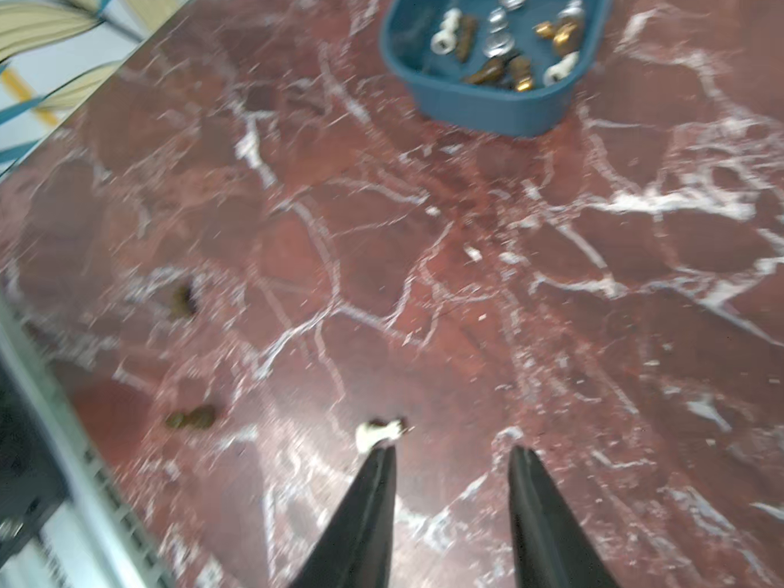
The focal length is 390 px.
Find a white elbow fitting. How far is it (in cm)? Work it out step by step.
Location: (445, 39)
Edge pixels: (437, 54), (460, 11)
Apparent span = √((460 − 437)² + (54 − 11)²) = 49 px
Real span ≈ 4.8 cm
Depth = focal length × real span / apparent span = 390 × 4.8 / 49 = 38.2 cm
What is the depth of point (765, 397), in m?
0.24
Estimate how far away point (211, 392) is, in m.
0.30
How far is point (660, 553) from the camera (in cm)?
22.8
